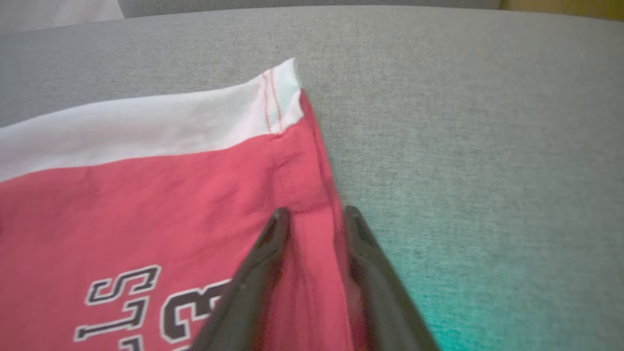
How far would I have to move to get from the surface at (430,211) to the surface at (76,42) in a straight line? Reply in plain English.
Going straight from the surface at (430,211) to the surface at (76,42) covers 10.3 inches.
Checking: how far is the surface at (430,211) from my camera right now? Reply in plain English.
The surface at (430,211) is at a depth of 3.7 inches.
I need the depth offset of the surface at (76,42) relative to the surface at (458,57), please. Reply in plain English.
Seen from the camera, the surface at (76,42) lies further off than the surface at (458,57) by about 1.7 inches.
